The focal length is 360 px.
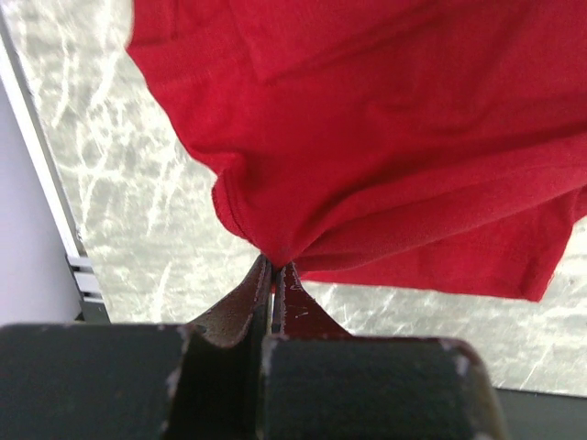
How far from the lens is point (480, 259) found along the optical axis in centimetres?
23.1

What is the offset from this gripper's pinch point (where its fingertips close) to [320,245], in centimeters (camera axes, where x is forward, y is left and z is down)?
(4.8, -2.1, -0.5)

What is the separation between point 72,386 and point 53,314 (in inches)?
14.04

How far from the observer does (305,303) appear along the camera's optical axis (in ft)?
0.307

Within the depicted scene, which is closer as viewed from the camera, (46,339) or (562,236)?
(46,339)

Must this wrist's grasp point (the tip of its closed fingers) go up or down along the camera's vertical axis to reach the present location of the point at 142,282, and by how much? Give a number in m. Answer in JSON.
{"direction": "down", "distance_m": 0.031}

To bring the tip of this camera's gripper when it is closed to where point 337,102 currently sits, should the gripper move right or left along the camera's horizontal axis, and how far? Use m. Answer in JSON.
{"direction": "right", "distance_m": 0.030}

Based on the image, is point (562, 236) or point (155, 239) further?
point (155, 239)

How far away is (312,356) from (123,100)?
225 millimetres

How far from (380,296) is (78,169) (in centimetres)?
23.1

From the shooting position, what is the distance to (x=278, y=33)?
177 mm

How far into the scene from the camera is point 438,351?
32 mm

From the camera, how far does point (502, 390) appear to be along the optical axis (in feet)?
1.000

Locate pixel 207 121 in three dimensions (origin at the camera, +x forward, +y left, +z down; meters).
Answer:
(0.200, 0.047, -0.056)

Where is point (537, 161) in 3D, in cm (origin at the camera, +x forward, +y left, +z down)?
(18.4, -12.7, -3.1)

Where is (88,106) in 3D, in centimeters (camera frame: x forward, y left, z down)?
(21.8, 12.5, -7.1)

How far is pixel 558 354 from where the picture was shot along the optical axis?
27.7cm

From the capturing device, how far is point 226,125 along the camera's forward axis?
0.201 meters

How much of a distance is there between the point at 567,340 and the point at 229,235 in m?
0.266

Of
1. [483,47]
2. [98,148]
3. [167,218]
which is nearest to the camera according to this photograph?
[483,47]

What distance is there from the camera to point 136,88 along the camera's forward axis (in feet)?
0.685

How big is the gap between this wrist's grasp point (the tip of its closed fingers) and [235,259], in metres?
0.122

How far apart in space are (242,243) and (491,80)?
179mm

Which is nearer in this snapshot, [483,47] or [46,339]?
[46,339]

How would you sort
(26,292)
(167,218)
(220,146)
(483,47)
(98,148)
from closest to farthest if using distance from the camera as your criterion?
(483,47), (220,146), (98,148), (167,218), (26,292)

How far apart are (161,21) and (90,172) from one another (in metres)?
0.115

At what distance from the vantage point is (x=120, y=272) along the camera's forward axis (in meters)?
0.286
